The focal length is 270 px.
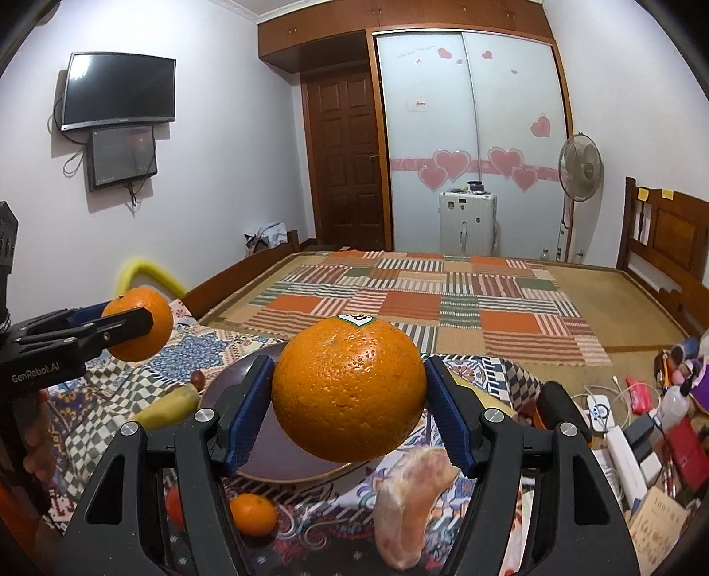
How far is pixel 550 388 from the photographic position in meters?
0.331

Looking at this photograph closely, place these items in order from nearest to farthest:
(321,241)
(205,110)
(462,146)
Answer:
(205,110), (462,146), (321,241)

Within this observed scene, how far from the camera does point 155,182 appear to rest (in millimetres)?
1150

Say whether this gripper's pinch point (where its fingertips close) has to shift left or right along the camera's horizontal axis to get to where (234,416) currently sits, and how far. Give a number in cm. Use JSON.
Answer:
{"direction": "left", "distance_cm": 3.6}

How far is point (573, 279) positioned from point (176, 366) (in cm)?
137.3

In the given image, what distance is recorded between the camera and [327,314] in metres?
0.835

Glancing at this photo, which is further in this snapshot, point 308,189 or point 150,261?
point 308,189

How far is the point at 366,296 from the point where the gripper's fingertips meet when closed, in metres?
0.802

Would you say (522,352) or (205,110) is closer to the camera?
(522,352)

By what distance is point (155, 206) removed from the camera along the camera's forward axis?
118.6 cm

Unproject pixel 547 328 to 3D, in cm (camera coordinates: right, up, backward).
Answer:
(57.2, -9.8, -62.4)

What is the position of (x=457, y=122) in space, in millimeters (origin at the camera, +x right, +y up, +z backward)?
(817, 1259, -1606)

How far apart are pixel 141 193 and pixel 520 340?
1732 mm

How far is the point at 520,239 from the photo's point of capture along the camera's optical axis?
1.785 meters

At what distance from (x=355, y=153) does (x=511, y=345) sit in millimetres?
2478

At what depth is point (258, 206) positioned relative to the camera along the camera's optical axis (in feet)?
6.967

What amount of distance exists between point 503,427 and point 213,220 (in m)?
1.924

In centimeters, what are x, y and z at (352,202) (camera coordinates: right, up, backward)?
(6.6, 95.0, -273.6)

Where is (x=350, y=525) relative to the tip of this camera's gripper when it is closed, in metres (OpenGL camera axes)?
(0.002, -0.127, -0.014)

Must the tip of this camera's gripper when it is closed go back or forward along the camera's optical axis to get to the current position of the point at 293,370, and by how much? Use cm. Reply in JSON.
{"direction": "back", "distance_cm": 3.3}

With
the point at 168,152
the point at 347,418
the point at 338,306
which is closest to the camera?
the point at 347,418

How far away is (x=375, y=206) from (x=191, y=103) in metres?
1.960

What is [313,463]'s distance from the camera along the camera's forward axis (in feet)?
0.587

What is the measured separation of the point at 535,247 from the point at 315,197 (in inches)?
87.20

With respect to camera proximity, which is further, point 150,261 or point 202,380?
point 150,261

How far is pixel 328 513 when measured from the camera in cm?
15.3

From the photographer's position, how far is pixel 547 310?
705 mm
